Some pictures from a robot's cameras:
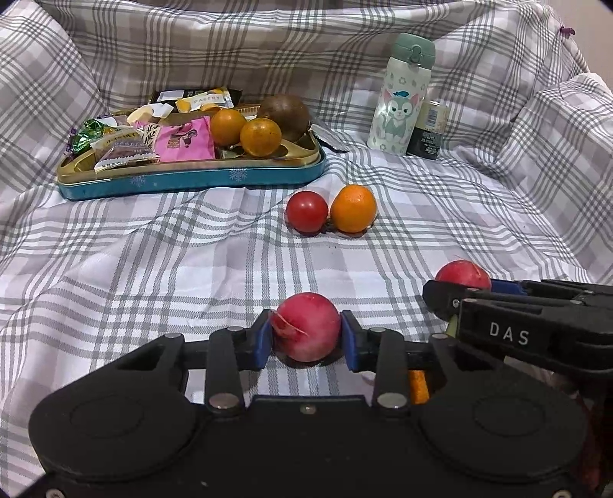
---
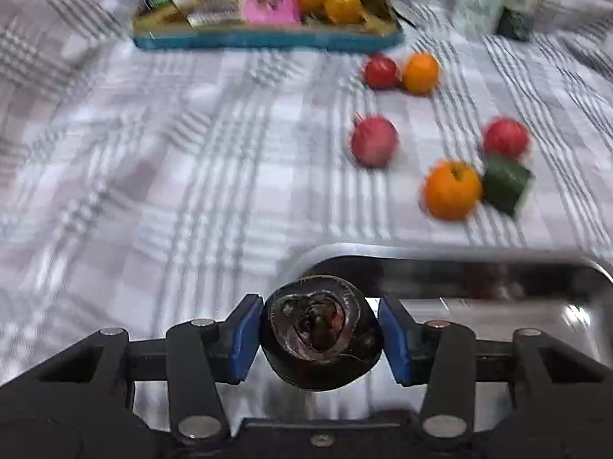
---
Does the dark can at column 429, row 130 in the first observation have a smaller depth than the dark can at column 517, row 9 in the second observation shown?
Yes
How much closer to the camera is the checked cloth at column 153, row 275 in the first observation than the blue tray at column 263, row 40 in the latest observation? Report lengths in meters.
0.234
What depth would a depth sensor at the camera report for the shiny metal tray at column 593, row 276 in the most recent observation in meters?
0.254
